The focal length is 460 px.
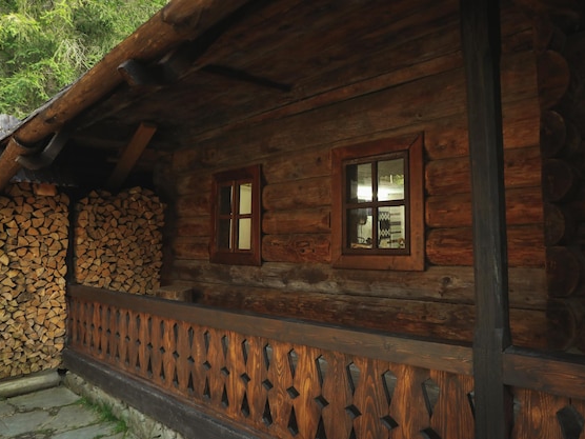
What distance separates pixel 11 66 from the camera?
13.0 m

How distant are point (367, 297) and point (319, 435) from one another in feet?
5.26

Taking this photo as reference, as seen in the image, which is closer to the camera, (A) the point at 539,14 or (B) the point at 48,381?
(A) the point at 539,14

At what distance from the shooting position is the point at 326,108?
4523mm

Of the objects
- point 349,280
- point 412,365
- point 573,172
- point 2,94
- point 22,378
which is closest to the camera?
point 412,365

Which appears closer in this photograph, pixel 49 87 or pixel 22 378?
pixel 22 378

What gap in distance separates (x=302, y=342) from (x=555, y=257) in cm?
161

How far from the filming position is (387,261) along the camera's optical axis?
389cm

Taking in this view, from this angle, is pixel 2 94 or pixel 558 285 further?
pixel 2 94

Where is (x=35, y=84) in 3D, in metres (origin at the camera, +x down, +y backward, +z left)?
(-3.44, -11.86, 6.57)

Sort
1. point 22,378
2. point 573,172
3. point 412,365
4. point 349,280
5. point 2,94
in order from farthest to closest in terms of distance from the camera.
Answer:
point 2,94, point 22,378, point 349,280, point 573,172, point 412,365

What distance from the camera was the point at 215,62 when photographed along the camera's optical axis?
3.61 m

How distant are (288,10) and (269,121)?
2.46 metres

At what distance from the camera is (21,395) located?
17.3ft

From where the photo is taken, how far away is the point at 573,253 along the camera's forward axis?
8.81ft

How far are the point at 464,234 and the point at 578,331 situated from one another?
1.03 meters

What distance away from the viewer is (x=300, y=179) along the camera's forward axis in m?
4.80

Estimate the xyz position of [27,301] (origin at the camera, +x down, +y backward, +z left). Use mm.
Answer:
(978, -5531, 3150)

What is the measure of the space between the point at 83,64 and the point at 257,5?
11922 mm

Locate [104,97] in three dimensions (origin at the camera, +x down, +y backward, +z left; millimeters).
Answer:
(-973, -3682, 1495)

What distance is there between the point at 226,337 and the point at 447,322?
1.69 meters

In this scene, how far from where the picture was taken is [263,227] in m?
5.23

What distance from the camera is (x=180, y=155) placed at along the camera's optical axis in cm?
654
